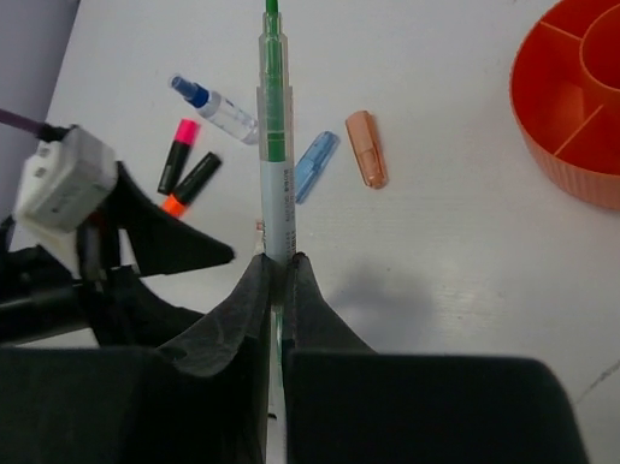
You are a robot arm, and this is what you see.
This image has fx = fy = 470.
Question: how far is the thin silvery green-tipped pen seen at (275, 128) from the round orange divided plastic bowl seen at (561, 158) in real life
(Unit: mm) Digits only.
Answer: 246

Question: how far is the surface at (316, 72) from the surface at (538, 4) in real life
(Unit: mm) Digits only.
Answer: 236

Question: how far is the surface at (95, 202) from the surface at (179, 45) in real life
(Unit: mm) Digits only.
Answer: 534

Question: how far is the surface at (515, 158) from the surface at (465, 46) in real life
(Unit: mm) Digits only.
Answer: 131

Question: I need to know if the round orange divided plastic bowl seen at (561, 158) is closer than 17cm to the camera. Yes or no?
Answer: No

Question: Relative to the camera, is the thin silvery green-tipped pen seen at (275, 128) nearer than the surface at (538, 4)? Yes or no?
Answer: Yes

